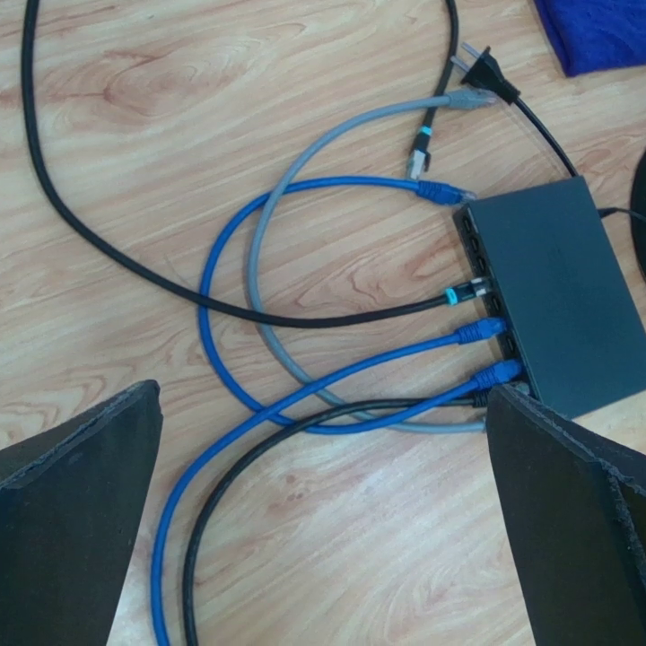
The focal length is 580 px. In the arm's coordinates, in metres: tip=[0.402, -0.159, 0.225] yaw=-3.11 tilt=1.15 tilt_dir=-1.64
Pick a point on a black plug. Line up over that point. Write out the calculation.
Black plug: pixel (483, 77)
Spot straight below the gripper: (250, 448)
Offset right in the image ≈ 0.156 m
Offset up in the image ≈ 0.267 m
Image right, in the arm's axes = (cos(yaw), sin(yaw)) = (cos(-3.11), sin(-3.11)) = (-1.000, -0.032)
Image up, in the arm's axes = (-sin(yaw), cos(yaw)) = (0.032, -1.000)
Move = offset right × image right + offset up × image up = 0.156 × (-1.000, -0.032) + 0.267 × (0.032, -1.000) = (-0.147, -0.272) m
New position = tip + move = (0.402, -0.159) + (-0.147, -0.272) = (0.255, -0.431) m
Distance to move = √((-0.147)² + (-0.272)²) = 0.309 m
Lined up before moving (within 0.02 m)? 0.309 ≥ 0.02, so no
